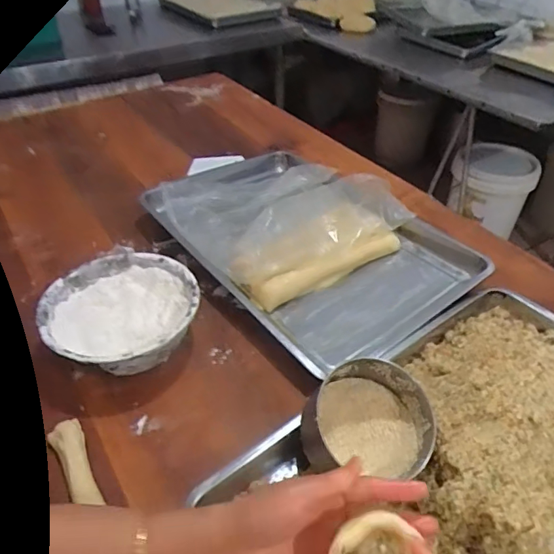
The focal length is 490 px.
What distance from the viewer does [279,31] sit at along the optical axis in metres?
2.232

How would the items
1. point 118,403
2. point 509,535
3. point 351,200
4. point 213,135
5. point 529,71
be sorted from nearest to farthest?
point 509,535 → point 118,403 → point 351,200 → point 213,135 → point 529,71

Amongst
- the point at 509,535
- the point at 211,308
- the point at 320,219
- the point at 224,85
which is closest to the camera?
the point at 509,535

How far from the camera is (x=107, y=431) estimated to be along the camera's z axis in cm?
63.7

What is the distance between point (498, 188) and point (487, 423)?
1.587 meters

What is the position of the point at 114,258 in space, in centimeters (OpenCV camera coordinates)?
(-26.0, -2.9, 78.8)

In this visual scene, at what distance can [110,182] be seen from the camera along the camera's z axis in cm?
110.3

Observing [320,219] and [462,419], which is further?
[320,219]

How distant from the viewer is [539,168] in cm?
187.5

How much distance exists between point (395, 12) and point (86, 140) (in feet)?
5.695

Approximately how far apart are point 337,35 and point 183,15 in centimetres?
82.0

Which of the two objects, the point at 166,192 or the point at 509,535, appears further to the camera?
the point at 166,192

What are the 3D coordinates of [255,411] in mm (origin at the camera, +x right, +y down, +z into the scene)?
(-30, 181, 665)

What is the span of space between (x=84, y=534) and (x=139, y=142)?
40.48 inches

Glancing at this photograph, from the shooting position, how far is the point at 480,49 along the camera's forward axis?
207.3 cm

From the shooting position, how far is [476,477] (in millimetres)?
518

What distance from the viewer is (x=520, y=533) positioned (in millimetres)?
475

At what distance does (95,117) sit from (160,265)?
735mm

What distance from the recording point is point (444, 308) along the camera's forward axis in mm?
757

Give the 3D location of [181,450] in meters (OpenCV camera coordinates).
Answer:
(-0.119, 0.216, 0.615)

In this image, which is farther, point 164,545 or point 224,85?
point 224,85

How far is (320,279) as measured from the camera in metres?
0.863

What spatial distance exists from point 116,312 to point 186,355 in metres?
0.125
